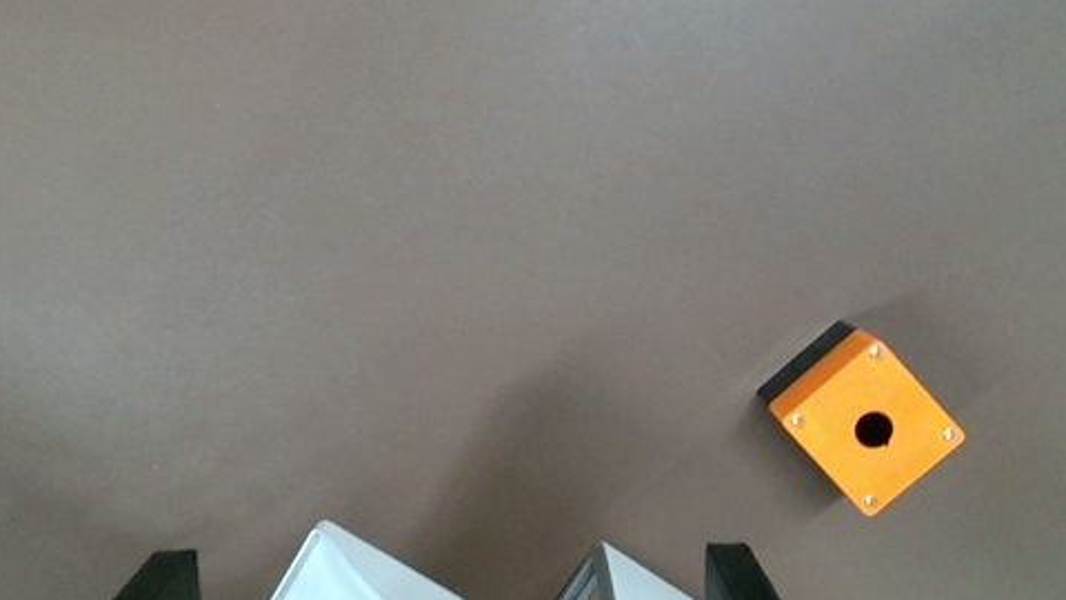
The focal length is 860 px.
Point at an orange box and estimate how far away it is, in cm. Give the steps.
Pixel: (847, 401)
Opposite edges: (804, 352), (918, 479)
Size in the image = √((918 − 804)² + (479 − 352)²) = 171 px
True size ≈ 9.5 cm
Depth = focal length × true size / size in the image = 860 × 9.5 / 171 = 47.8 cm
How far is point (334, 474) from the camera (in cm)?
56.8
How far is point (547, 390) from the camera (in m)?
0.554
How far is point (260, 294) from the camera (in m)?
0.556
